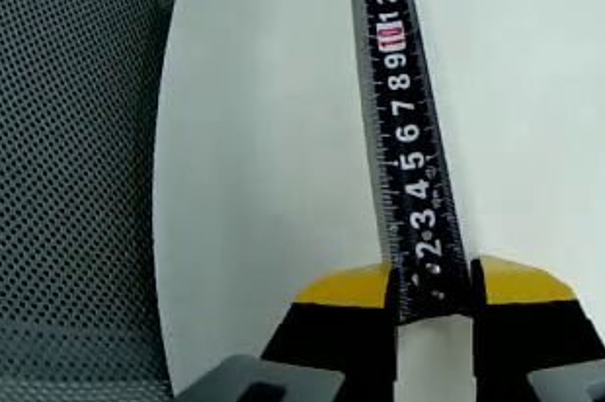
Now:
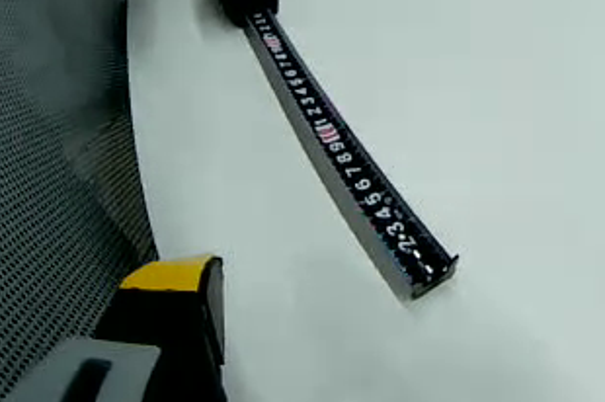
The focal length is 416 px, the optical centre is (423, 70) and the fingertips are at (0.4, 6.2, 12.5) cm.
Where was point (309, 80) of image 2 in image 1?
out of view
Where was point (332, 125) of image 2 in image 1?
[402, 25]
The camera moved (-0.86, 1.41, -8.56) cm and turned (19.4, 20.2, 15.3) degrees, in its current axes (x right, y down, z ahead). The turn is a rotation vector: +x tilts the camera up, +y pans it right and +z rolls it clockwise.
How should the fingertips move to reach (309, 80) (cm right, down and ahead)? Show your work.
Same point in image 1: out of view, so can't triangulate
Depth ≈ 25.5 cm
Right of the camera ≈ -7.2 cm
Down from the camera ≈ 0.7 cm
Offset = (right, down, depth) − fingertips = (-7.2, 0.7, 25.5) − (0.4, 6.2, 12.5) = (-7.6, -5.5, 13.0) cm
Would the fingertips close on that exact spot? no
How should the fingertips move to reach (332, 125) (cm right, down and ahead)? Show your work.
Same point in image 1: (402, 25)
Lens distortion: small
Without the rotation = (402, 25) rotated by (-19.4, -20.2, -15.3) degrees = (251, 200)
Disparity in x = 251 − 332 = -81 px
Pixels from centre = 251 − 423 = -172 px
Depth = (focal length × move right − pixels from centre × move ahead) / disparity = (416 × (-0.86) − (-172) × (-8.56)) / (-81) = (-357.76 − 1472.32) / (-81) = -1830.08 / (-81) = 22.6 cm
Right of the camera = (x − centre x) × depth / focal length = (332 − 423) × 22.6 / 416 = -4.9 cm
Down from the camera = (y − centre y) × depth / focal length = (125 − 70) × 22.6 / 416 = 3.0 cm
Offset = (right, down, depth) − fingertips = (-4.9, 3.0, 22.6) − (0.4, 6.2, 12.5) = (-5.3, -3.2, 10.1) cm
Would the fingertips close on that exact spot? no
